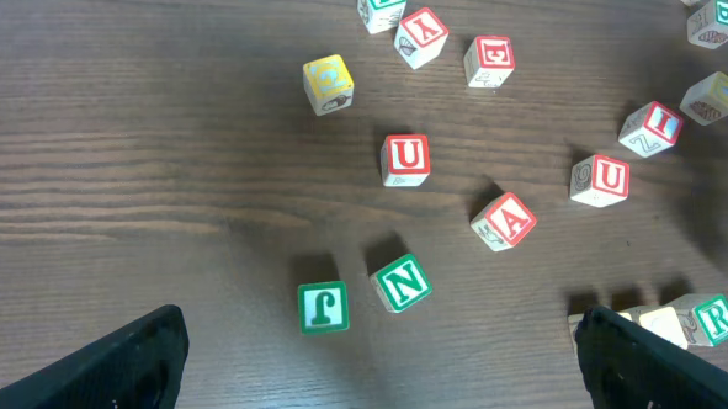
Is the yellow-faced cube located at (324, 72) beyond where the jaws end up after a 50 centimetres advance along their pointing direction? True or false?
False.

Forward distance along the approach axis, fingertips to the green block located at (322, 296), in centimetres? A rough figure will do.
13 centimetres.

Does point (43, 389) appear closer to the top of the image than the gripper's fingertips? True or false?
False.

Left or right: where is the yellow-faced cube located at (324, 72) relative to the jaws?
Left.

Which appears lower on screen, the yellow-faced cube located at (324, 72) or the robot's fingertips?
The robot's fingertips.

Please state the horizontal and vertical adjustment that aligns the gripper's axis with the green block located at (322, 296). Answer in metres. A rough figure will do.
Left by 0.04 metres; down by 0.10 metres.

